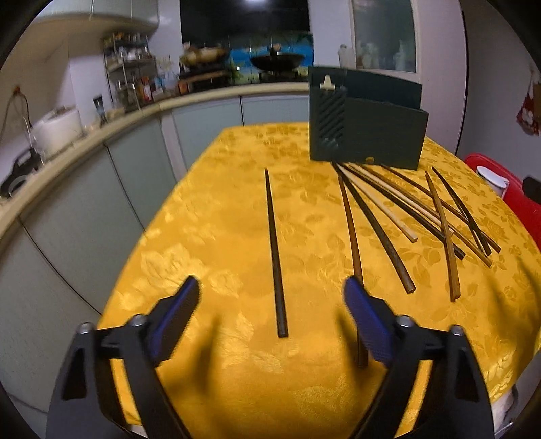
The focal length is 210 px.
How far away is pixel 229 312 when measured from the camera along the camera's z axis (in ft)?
0.478

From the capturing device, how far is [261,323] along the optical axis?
138 mm

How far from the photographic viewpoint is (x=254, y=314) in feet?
0.470

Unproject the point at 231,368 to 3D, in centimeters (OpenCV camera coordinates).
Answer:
(-2.5, 9.5, 11.2)

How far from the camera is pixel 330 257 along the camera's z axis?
18.0 centimetres

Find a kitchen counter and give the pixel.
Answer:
(84, 148)

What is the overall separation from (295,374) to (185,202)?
242 millimetres

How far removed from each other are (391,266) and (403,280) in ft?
0.065

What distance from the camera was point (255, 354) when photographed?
4.70 inches

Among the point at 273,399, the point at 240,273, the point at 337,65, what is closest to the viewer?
the point at 273,399

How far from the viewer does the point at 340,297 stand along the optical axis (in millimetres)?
149

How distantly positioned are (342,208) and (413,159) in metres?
0.208

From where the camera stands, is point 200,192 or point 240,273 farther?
point 200,192

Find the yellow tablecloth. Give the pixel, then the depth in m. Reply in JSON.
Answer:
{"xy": [209, 216], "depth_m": 0.239}

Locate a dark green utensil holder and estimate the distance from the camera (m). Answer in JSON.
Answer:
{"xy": [365, 131], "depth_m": 0.285}

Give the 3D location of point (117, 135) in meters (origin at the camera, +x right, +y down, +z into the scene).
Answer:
(-0.582, -0.337, 0.583)

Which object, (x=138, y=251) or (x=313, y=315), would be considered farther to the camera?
(x=138, y=251)

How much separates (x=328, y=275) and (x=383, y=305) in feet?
0.294

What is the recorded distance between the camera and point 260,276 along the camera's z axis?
17.1cm

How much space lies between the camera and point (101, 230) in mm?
535
